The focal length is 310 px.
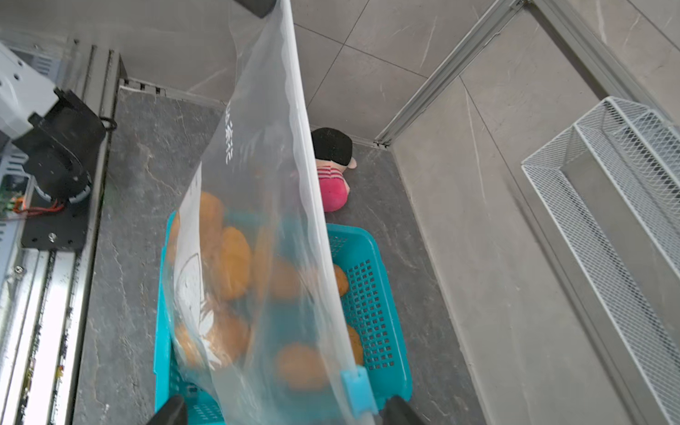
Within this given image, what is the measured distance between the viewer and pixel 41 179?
1.112 ft

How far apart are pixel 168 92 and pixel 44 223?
0.373 m

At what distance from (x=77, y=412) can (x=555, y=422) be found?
0.740 metres

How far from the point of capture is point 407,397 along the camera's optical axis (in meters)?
0.447

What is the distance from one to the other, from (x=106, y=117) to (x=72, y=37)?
21.6 cm

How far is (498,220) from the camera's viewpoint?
70.8cm

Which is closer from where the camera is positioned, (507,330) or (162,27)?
(162,27)

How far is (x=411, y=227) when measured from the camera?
0.812 m

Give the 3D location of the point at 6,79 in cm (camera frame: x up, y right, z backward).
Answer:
(12.9, -34.2, -27.2)

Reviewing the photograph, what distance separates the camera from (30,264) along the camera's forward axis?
13.35 inches

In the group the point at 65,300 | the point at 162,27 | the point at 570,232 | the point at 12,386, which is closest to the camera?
the point at 12,386

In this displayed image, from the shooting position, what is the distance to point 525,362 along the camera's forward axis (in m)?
0.629

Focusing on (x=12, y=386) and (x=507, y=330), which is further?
(x=507, y=330)

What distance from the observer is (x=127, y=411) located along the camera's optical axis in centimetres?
32.9

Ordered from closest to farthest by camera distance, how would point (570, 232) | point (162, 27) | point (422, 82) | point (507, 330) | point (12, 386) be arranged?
point (12, 386)
point (570, 232)
point (162, 27)
point (507, 330)
point (422, 82)

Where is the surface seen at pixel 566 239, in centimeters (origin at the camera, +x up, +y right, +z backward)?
(-4.0, 32.2, -50.7)

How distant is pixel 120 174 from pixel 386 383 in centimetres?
52.6

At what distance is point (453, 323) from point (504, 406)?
0.552ft

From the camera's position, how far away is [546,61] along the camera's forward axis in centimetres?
68.4

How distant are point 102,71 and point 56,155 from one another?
1.042ft

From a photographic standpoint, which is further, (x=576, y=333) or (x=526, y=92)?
(x=526, y=92)

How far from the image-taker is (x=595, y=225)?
569mm

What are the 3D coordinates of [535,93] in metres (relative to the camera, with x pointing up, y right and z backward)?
(0.214, 0.373, -0.690)
